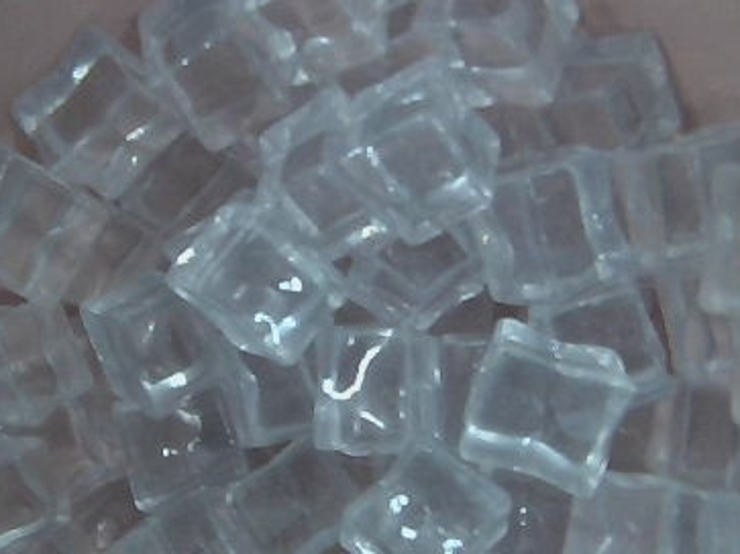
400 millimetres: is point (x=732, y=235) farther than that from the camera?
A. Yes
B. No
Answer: B
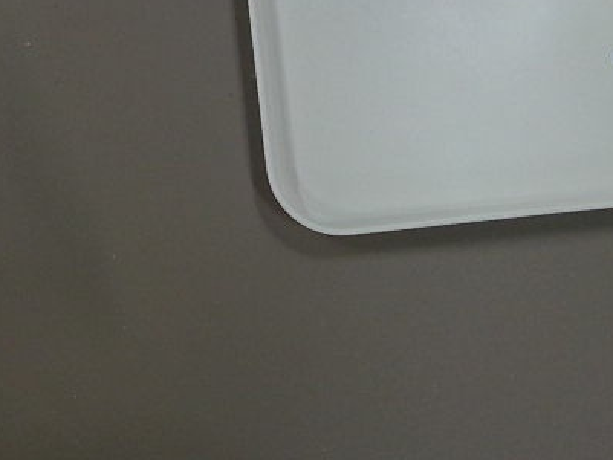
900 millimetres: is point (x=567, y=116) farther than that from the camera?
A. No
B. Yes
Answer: A
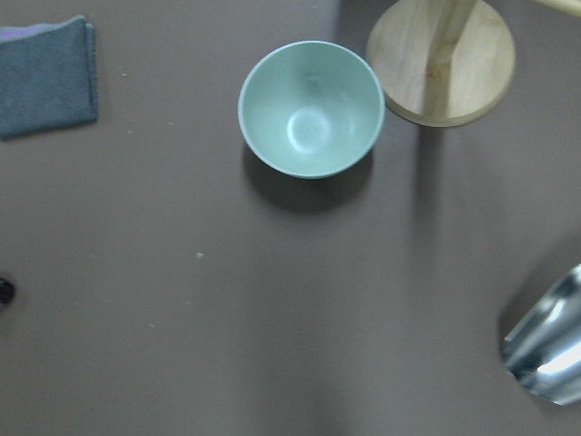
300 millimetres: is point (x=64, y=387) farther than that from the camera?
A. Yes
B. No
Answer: A
